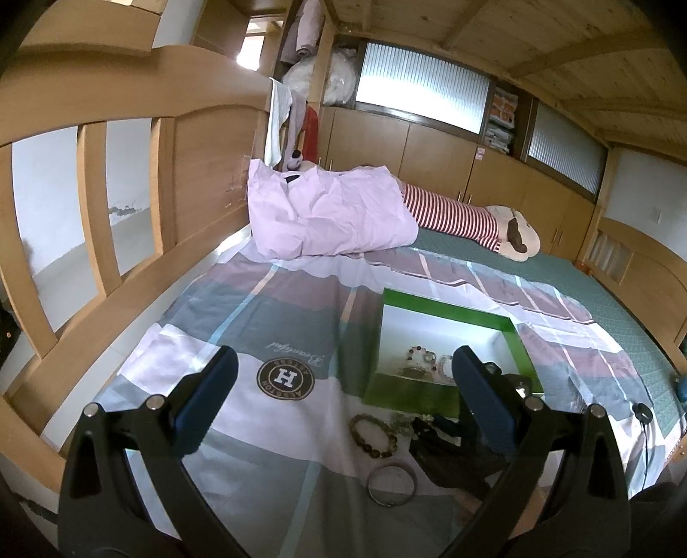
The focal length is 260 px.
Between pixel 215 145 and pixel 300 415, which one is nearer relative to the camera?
pixel 300 415

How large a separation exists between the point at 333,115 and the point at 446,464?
1396mm

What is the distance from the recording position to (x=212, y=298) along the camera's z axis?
457mm

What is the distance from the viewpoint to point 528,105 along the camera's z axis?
1.051 m

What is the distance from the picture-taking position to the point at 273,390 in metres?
0.319

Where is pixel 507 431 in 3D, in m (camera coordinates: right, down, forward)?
(0.052, 0.050, 0.060)

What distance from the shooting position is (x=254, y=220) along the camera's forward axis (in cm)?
61.9

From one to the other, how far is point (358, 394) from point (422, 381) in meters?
0.097

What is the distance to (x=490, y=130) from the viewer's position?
130.7 cm

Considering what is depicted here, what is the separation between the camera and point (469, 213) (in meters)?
1.120

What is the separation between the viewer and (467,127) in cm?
118.2

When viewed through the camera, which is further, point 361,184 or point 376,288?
point 361,184

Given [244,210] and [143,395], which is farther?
[244,210]

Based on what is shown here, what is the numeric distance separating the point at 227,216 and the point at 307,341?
372 mm

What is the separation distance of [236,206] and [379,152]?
2.900 ft

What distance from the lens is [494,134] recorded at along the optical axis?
1.314 meters

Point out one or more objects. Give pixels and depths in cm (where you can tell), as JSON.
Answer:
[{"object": "pink bedding", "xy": [330, 215], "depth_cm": 70.2}, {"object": "green box", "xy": [408, 390], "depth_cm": 30.3}, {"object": "brown bead bracelet", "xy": [371, 433]}, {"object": "bedsheet", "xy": [275, 309], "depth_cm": 47.3}, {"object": "wooden cabinets", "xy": [429, 150], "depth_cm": 120.7}]

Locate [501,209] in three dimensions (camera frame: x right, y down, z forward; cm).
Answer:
(79.8, -32.0, 113.9)
